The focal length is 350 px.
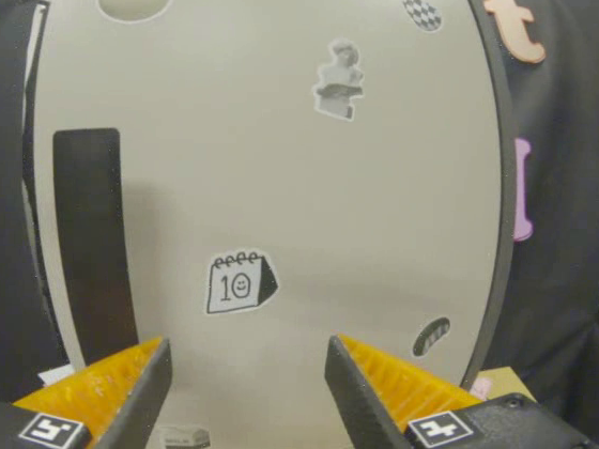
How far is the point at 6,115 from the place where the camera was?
72.7 cm

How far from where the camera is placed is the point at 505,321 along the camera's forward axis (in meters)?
0.889

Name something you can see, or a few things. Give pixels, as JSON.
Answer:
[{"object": "shoe cabinet door", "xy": [281, 182]}]

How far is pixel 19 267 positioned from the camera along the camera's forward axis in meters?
0.801

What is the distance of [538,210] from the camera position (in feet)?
2.647

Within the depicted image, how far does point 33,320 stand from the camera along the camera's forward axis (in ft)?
2.727

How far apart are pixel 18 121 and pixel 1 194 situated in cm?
26.9

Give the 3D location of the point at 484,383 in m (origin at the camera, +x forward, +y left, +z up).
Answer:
(0.650, -0.446, -0.413)

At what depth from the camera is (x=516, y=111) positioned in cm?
76.4

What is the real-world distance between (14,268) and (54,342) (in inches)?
12.94

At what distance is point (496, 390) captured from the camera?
670 mm

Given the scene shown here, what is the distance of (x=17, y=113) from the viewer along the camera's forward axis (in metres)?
0.761

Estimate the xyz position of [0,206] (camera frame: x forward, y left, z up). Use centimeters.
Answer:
(74.1, 85.3, 5.5)
